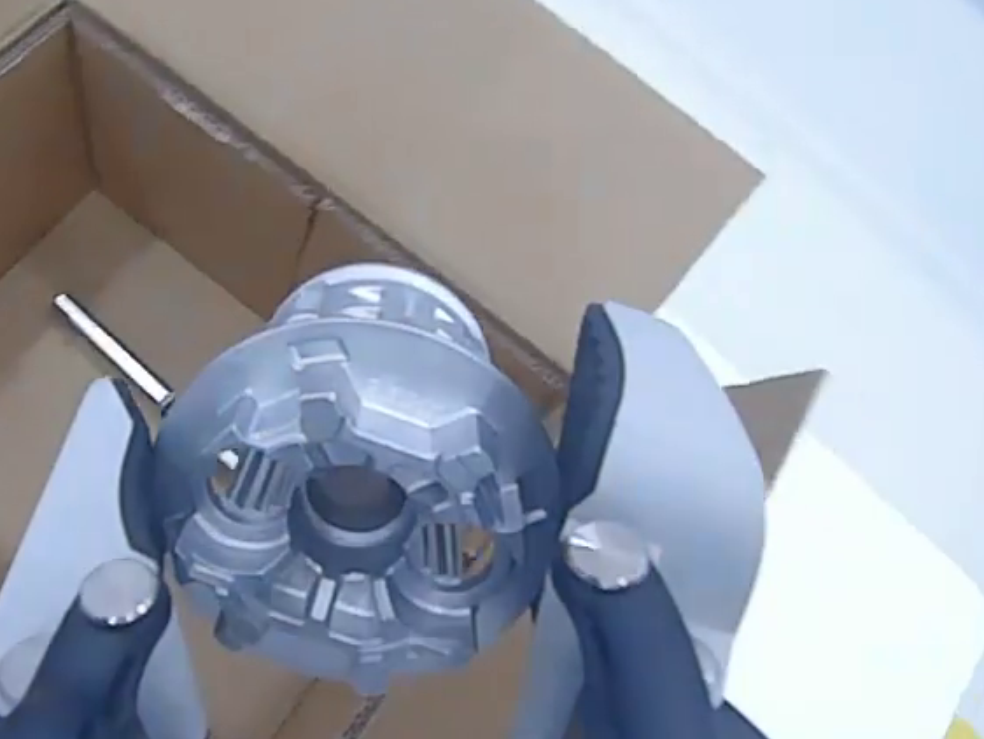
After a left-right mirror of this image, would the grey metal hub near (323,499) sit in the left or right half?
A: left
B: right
B
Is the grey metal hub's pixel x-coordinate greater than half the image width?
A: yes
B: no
B
